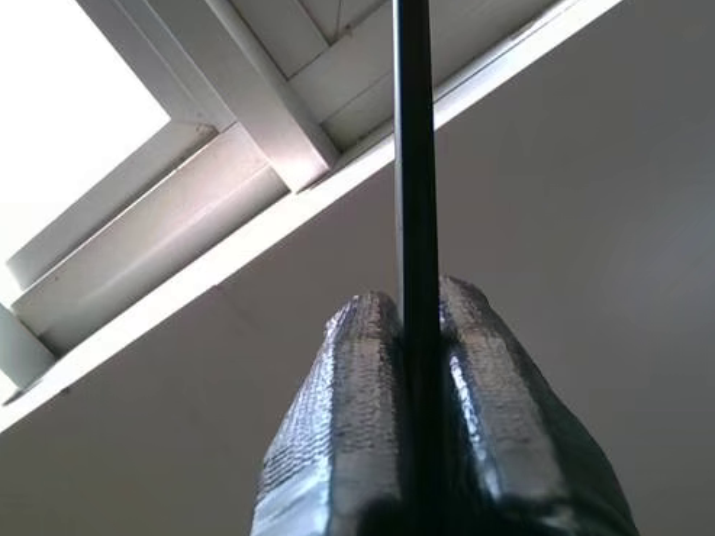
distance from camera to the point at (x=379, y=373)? 6.9 centimetres.
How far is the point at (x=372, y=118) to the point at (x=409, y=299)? 16.6 centimetres.
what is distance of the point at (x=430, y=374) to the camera 8.0 centimetres.
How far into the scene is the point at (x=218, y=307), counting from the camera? 19.8 centimetres.
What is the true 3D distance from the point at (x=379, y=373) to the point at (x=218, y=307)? 13.8 centimetres.
